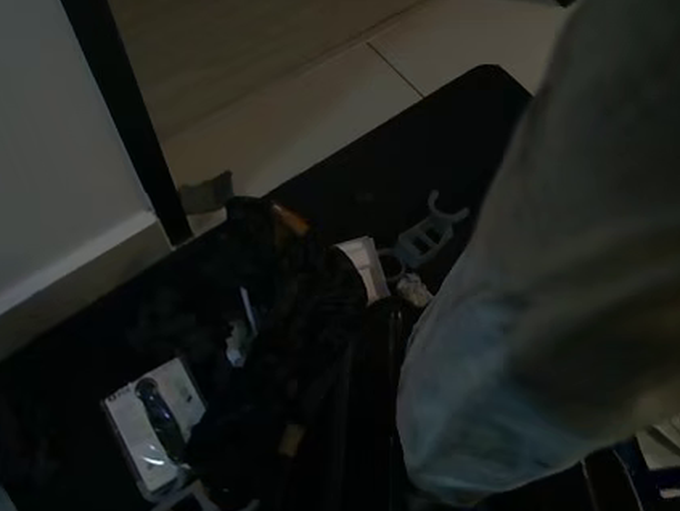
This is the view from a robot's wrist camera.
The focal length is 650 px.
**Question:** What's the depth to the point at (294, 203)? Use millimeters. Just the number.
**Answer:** 936

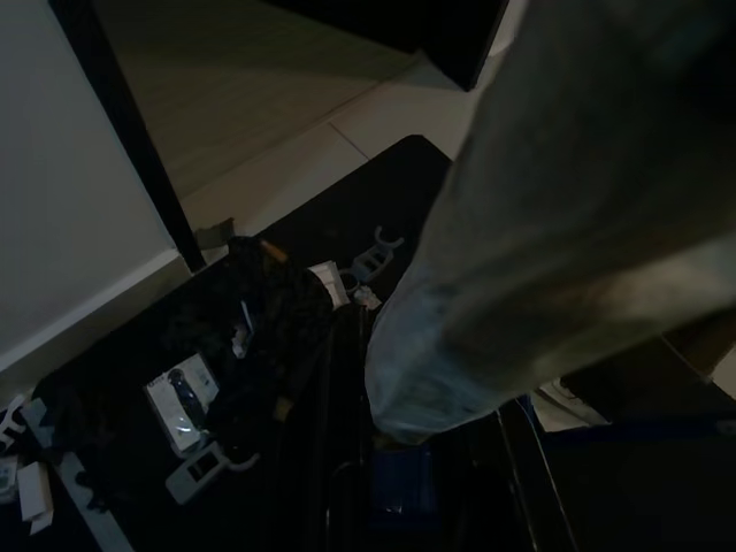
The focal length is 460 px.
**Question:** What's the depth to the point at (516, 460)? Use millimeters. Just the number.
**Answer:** 66

